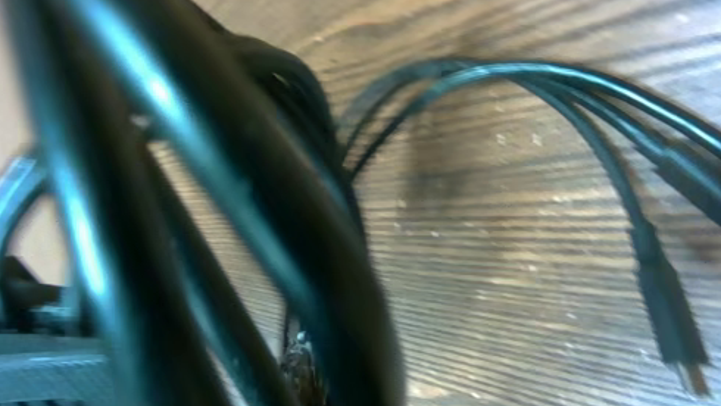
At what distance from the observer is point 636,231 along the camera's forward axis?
136 mm

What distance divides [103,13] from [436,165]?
0.150 m

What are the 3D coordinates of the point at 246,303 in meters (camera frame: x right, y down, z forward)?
(-0.077, 0.068, 0.320)

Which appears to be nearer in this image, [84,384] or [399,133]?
[84,384]

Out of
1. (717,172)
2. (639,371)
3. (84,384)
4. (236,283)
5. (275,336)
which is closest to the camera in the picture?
(84,384)

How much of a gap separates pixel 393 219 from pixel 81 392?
0.467 feet

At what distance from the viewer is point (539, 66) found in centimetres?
14.6

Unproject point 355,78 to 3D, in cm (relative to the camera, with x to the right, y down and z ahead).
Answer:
(-0.2, -5.5, 20.9)

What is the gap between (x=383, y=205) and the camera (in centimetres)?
20.9

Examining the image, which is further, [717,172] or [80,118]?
[717,172]

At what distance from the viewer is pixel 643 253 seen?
0.135 m

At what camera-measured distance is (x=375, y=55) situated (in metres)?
0.198

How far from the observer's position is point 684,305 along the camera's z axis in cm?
13.0

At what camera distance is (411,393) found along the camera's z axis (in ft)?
0.710

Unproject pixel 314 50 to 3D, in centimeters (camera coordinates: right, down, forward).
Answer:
(-2.2, -7.3, 22.7)

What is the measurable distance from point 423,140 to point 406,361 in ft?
0.324

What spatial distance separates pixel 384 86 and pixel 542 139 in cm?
7.1

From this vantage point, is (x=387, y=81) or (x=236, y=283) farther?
(x=236, y=283)

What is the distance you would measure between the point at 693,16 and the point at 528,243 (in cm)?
7.8

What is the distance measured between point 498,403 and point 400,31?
147 mm

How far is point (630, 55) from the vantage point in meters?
0.129

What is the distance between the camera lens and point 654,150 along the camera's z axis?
5.07 inches

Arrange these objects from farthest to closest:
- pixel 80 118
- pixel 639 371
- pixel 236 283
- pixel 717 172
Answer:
pixel 236 283
pixel 639 371
pixel 717 172
pixel 80 118
